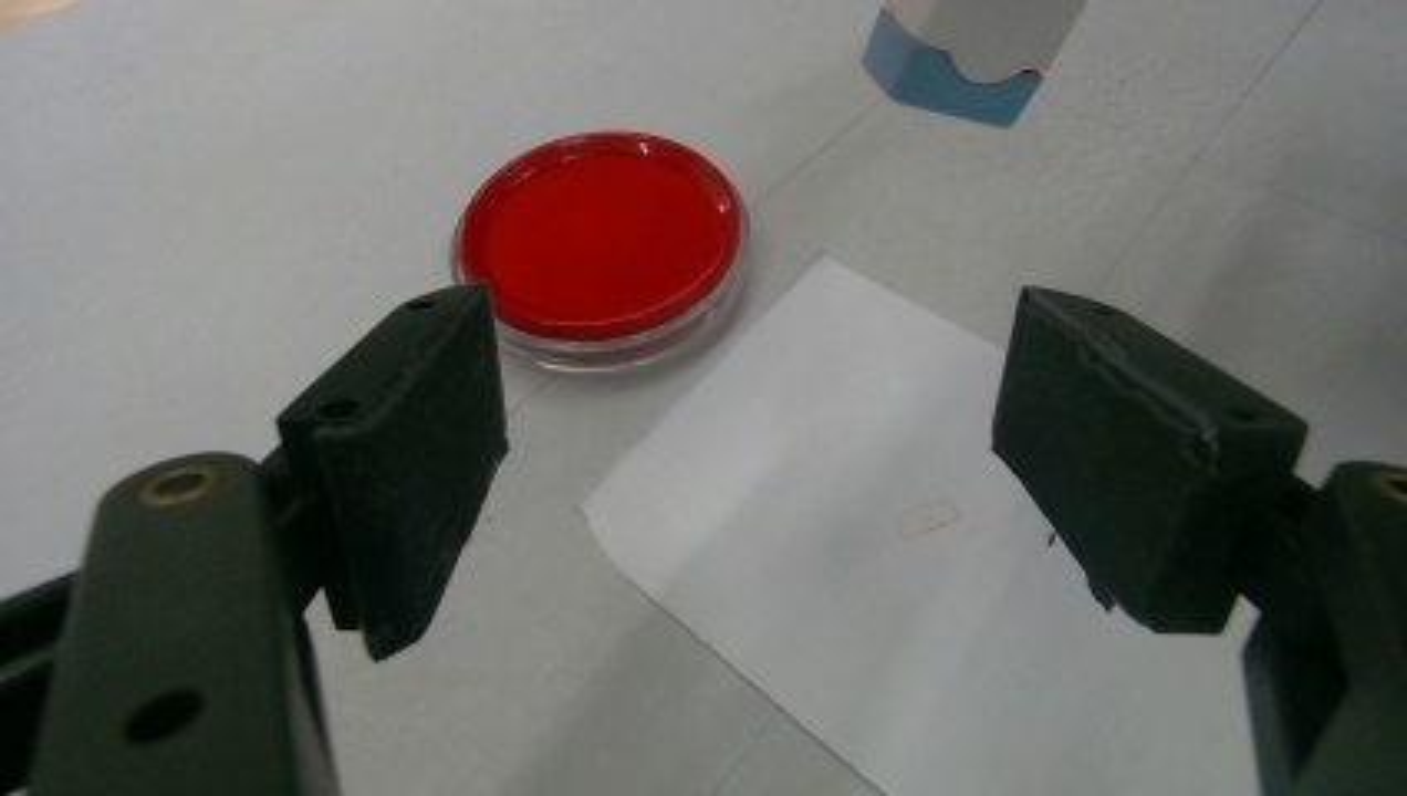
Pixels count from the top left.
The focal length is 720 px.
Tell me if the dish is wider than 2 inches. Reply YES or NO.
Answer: YES
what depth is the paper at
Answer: 6.1 inches
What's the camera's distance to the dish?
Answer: 7.5 inches
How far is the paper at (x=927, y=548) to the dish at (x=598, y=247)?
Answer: 4.4 inches
